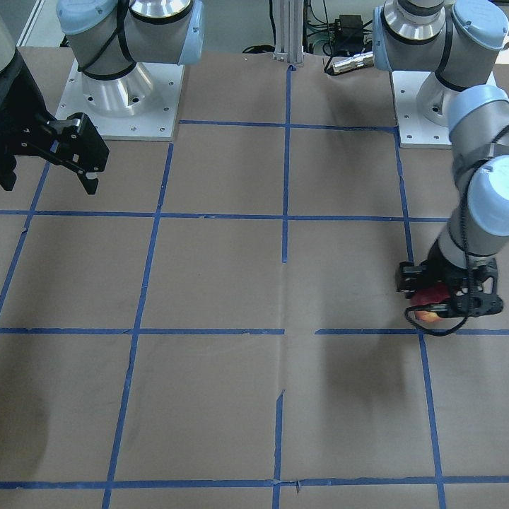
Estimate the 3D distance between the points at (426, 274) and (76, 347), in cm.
58.5
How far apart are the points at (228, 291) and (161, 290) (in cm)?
11.9
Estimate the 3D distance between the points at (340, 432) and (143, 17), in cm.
78.9
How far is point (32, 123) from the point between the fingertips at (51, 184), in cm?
11.0
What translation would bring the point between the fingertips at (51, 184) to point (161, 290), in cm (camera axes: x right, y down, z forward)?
2.0, 14.1, 32.0
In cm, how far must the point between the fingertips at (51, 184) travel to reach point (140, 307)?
35.1
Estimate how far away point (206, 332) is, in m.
0.842
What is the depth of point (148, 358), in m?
0.820
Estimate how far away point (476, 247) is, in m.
0.579
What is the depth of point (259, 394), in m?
0.798
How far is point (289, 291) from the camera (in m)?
0.893
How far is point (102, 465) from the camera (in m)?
0.734
